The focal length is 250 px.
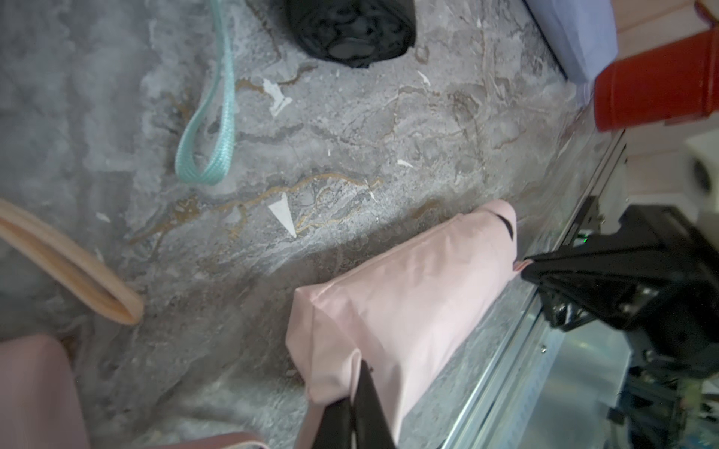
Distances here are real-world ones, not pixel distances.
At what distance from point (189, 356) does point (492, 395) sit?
27.2cm

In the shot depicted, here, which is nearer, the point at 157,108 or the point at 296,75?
the point at 157,108

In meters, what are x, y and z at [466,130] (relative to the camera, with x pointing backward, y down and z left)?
(-0.192, -0.071, -0.087)

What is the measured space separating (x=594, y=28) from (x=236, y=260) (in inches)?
14.73

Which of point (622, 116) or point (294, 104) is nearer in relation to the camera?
point (294, 104)

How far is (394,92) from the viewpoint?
0.150 m

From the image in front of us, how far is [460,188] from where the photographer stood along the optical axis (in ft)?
0.633

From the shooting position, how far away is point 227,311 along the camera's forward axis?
0.106 meters

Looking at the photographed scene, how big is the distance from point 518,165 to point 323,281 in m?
0.225

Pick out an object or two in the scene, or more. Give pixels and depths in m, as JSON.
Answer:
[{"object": "pink sleeve", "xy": [408, 296], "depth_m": 0.112}]

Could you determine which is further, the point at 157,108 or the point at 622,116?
the point at 622,116

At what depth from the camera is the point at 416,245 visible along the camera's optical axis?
13.5 cm

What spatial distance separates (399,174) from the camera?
156mm

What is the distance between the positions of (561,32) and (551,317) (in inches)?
11.26

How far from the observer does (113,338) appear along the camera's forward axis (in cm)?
8.6

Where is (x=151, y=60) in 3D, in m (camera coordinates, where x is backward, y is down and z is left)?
(-0.087, -0.055, 0.069)

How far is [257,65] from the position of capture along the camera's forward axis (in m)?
0.106

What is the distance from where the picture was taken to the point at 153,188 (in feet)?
0.294
